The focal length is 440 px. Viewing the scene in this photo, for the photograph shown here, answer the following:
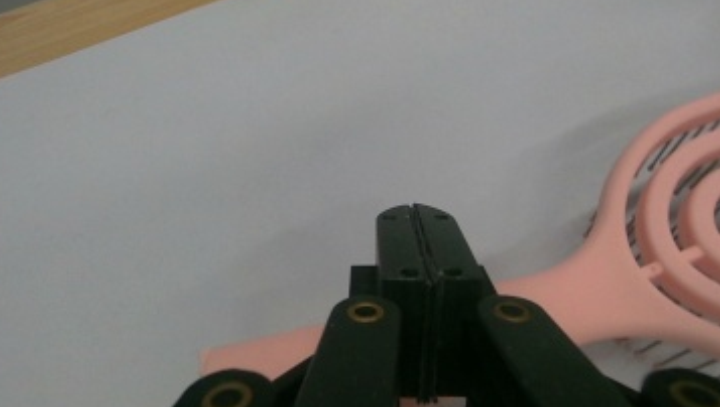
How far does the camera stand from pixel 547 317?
0.221ft

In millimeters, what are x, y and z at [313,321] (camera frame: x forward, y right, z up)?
(133, -14, -36)

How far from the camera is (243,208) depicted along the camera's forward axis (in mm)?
157

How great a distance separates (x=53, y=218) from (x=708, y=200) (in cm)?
20.8

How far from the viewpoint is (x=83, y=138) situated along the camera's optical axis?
182 millimetres

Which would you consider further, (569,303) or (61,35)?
(61,35)

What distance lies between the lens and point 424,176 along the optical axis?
15.6 centimetres

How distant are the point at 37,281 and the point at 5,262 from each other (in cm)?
1.7

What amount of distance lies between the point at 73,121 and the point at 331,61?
0.370 ft

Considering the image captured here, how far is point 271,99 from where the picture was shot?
0.18m

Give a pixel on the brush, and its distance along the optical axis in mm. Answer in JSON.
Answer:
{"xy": [704, 226], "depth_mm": 104}

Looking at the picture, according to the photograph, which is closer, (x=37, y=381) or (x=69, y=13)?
(x=37, y=381)

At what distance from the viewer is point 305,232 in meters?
0.15

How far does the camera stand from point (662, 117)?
10.7cm

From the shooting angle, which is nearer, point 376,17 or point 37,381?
point 37,381

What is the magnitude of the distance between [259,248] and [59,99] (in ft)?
0.41

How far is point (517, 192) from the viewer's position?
14.9 cm

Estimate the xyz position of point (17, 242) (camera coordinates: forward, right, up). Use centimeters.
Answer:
(15.8, -12.4, -1.4)
